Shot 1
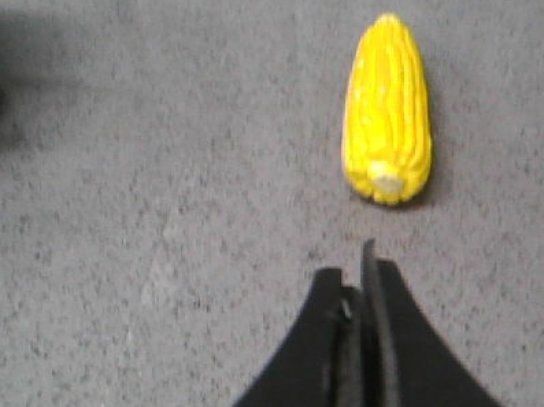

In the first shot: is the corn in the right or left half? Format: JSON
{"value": "right"}
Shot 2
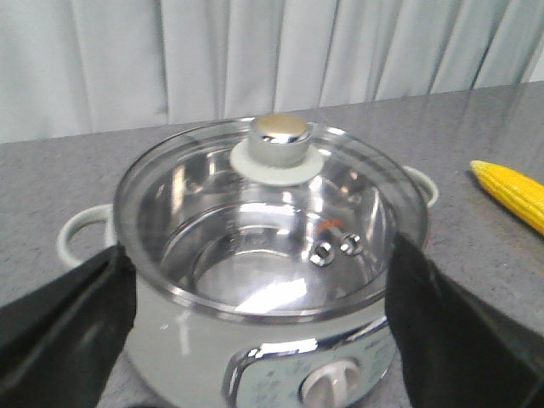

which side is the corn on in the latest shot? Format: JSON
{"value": "right"}
